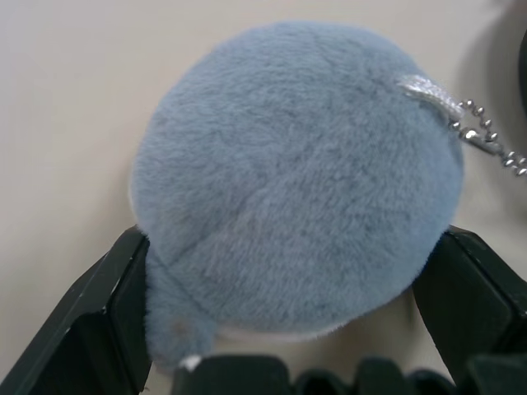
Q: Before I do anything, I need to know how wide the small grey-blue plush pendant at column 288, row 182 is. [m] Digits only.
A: 0.076
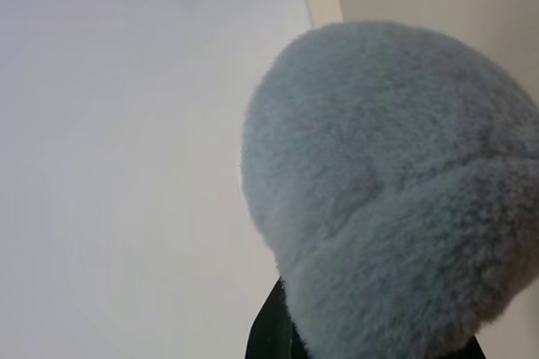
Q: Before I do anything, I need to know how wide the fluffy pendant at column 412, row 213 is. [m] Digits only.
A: 0.061
